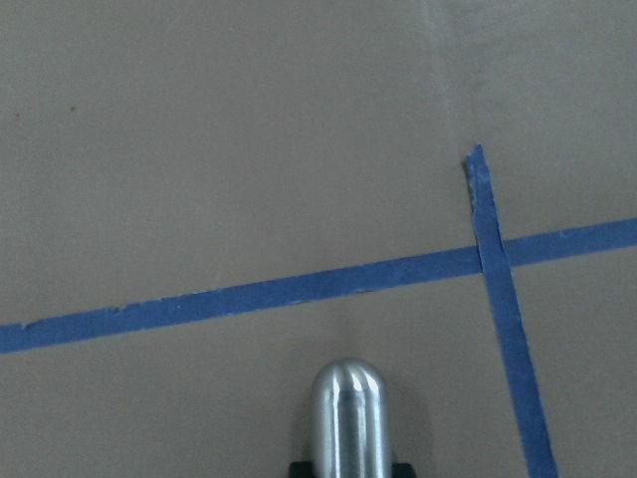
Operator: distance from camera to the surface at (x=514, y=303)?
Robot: about 0.163 meters
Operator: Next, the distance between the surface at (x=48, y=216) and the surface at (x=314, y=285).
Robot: about 0.100 meters
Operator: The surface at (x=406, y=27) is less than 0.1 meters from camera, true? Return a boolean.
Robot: false
